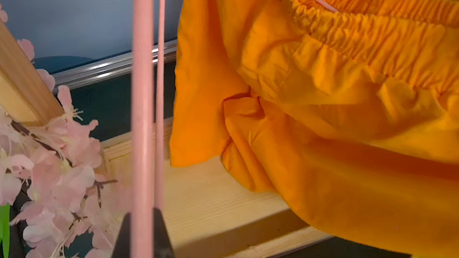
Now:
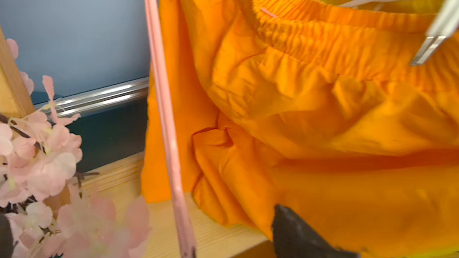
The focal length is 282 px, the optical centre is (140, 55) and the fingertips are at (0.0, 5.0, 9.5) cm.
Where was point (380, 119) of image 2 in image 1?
[432, 132]
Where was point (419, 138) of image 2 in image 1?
out of view
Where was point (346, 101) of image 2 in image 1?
[392, 106]
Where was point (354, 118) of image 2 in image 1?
[400, 127]
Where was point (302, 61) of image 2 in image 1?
[344, 55]
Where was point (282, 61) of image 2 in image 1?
[320, 52]
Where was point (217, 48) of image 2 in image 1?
[248, 28]
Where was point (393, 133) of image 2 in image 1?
[447, 145]
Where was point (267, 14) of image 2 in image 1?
out of view
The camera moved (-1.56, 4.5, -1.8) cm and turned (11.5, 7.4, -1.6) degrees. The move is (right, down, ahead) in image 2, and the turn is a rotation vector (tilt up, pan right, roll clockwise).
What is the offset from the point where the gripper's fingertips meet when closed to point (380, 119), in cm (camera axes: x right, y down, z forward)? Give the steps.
In image 1: (432, 132)
Lens distortion: small
With the camera's turn undone = (432, 132) rotated by (-11.5, -7.4, 1.6) degrees = (380, 191)
Parallax in y = 191 - 119 = 72 px
Pixels from centre = 191 - 55 = 136 px
Depth = (focal length · move down - pixels from centre · move ahead) / parallax = (282 · 4.5 - 136 · (-1.8)) / 72 = (1269 - (-244.8)) / 72 = 1513.8 / 72 = 21.0 cm
Right of the camera ≈ 17.9 cm
Down from the camera ≈ 4.4 cm
From the fingertips = (right, down, depth) - fingertips = (17.9, 4.4, 21.0) - (0.0, 5.0, 9.5) = (17.9, -0.6, 11.5) cm
Would closing now pinch that exact spot? no
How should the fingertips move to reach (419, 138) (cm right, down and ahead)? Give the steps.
In image 1: out of view, so can't triangulate
Estimated depth ≈ 20.5 cm
Right of the camera ≈ 20.4 cm
Down from the camera ≈ 5.6 cm
From the fingertips = (right, down, depth) - fingertips = (20.4, 5.6, 20.5) - (0.0, 5.0, 9.5) = (20.4, 0.6, 11.0) cm
Would closing now pinch that exact spot? no
